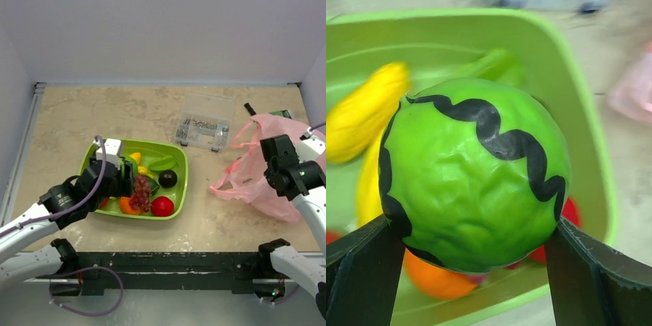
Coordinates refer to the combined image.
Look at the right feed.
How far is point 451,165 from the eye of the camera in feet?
0.311

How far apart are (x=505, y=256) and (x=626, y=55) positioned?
41.5 centimetres

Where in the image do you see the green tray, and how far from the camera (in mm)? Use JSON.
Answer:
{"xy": [590, 146], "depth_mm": 298}

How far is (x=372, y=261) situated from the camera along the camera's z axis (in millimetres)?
94

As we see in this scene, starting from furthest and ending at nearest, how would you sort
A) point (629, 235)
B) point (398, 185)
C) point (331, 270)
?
point (629, 235)
point (398, 185)
point (331, 270)

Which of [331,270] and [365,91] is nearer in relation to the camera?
[331,270]

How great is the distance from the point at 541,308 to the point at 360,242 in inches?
11.23

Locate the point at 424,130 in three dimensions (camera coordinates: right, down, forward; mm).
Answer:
(-22, -11, 99)

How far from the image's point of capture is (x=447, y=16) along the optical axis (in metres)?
0.279

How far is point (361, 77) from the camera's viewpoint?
319 mm

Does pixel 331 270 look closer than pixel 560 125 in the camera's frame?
Yes

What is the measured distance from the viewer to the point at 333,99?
0.320 meters

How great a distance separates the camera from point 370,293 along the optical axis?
0.307 feet

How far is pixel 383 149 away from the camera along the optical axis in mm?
109

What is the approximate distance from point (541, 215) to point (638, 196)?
0.327 m

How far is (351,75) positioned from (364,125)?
0.236 ft

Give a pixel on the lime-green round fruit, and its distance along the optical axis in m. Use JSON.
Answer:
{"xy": [474, 173], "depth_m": 0.094}

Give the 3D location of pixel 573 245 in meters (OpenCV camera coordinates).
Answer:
(0.027, 0.027, 0.094)

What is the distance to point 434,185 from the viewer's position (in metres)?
0.095
